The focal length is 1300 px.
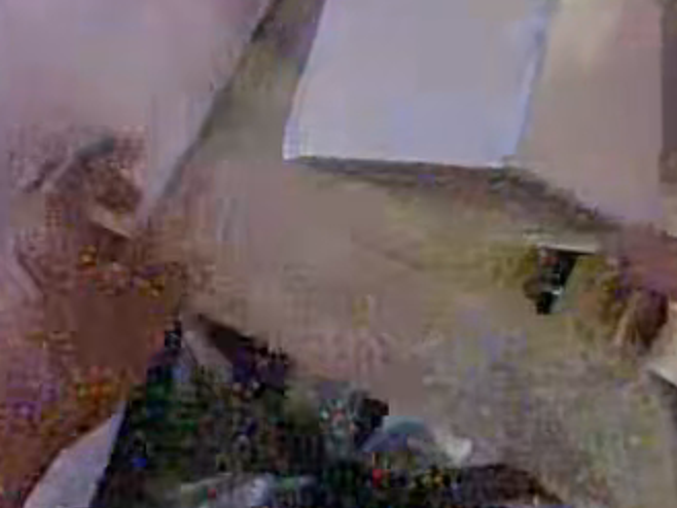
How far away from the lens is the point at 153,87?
62.0 centimetres

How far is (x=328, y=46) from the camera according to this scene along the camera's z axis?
53.1 cm

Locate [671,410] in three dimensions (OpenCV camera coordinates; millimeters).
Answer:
(151, 70, 609)

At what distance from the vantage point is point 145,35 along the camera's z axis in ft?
2.025

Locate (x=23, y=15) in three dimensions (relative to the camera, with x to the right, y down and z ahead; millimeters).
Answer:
(-150, -113, 607)

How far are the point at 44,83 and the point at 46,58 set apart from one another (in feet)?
0.039

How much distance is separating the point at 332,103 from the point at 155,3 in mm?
136

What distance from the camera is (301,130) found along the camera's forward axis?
20.65 inches

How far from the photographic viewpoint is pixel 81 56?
61.3 centimetres

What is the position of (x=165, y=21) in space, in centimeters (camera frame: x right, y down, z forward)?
(-8.3, -11.2, 61.7)

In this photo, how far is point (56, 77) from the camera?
0.612 metres

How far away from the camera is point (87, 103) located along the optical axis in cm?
61.5

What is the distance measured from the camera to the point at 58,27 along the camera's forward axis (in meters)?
0.609

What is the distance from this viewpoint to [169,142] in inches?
24.29
